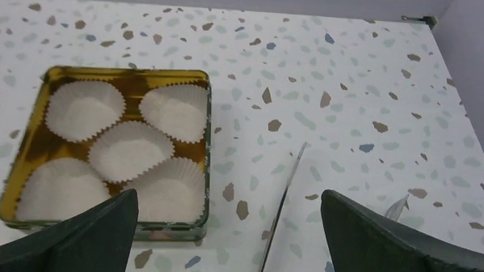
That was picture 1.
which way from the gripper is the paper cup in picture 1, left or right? Left.
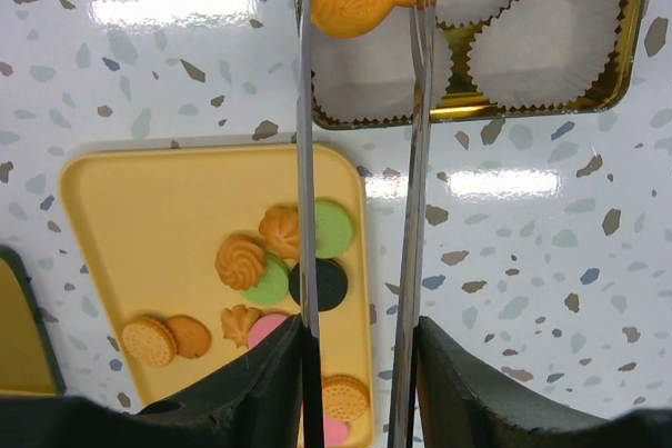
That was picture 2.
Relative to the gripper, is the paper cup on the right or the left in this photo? Right.
